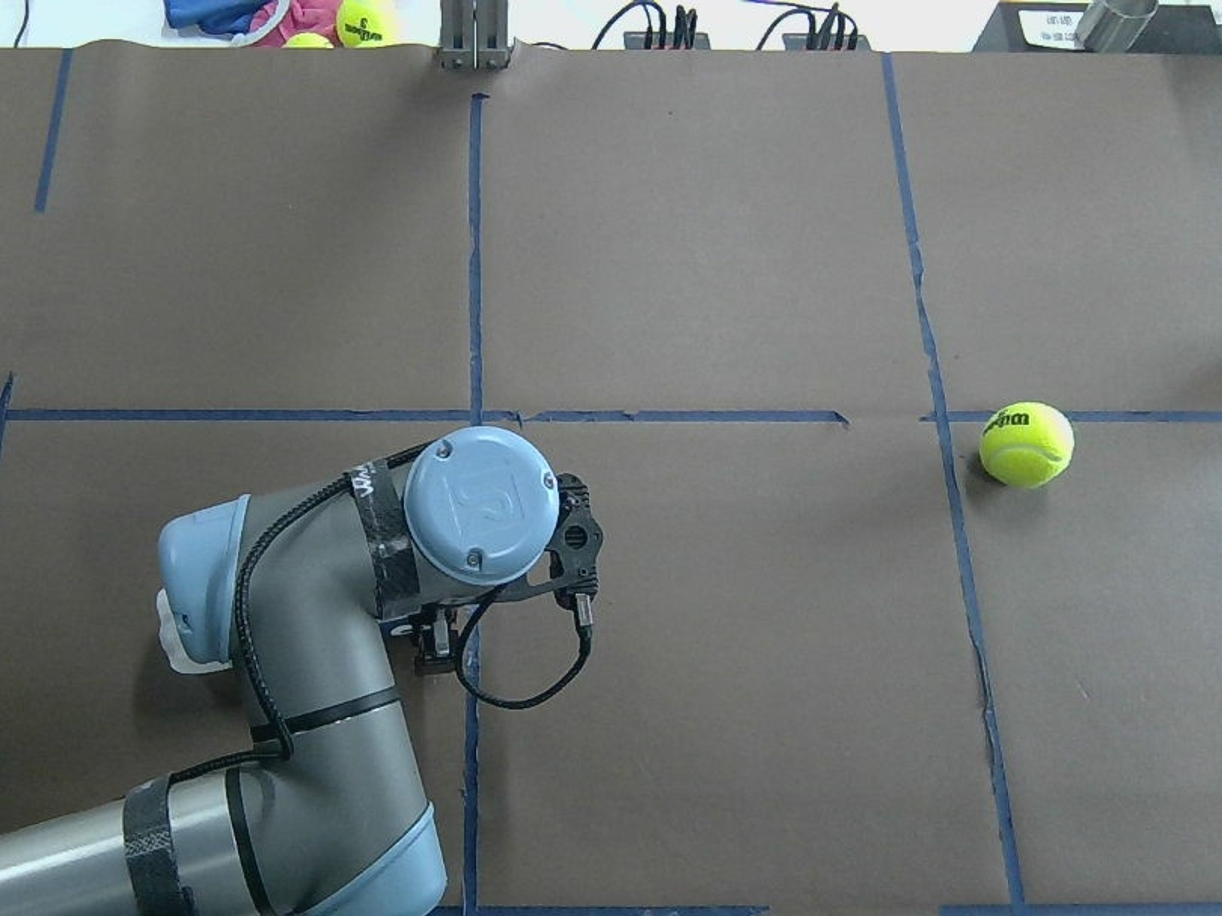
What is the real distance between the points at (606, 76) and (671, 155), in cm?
11.5
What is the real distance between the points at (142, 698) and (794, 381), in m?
0.60
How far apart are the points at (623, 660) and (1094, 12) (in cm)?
85.8
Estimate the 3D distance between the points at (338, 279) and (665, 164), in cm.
32.6
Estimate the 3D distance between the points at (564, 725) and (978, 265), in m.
0.57
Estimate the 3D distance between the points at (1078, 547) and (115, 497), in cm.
78.6
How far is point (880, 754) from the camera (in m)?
0.80
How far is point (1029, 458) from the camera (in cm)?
82.8
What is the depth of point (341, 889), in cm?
49.0
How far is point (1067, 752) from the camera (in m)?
0.80
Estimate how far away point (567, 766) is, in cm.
79.6
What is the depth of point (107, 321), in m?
0.93
